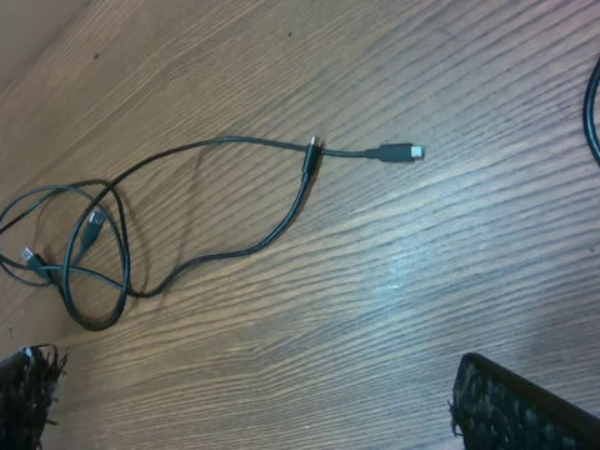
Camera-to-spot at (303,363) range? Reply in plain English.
The range from the camera to the spot at (303,363) is 323 mm.

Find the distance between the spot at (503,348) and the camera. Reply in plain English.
The spot at (503,348) appears at a camera distance of 268 mm.

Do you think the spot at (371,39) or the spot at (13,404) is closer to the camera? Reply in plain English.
Checking the spot at (371,39) against the spot at (13,404), the one with less depth is the spot at (13,404).

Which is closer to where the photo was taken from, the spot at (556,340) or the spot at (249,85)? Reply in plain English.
Of the spot at (556,340) and the spot at (249,85), the lower depth value goes to the spot at (556,340).

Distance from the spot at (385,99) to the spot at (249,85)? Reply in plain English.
The distance from the spot at (249,85) to the spot at (385,99) is 126 mm.

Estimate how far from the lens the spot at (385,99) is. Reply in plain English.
The spot at (385,99) is at a depth of 311 mm.

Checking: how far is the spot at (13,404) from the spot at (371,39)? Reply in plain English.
distance from the spot at (13,404) to the spot at (371,39) is roughly 323 mm

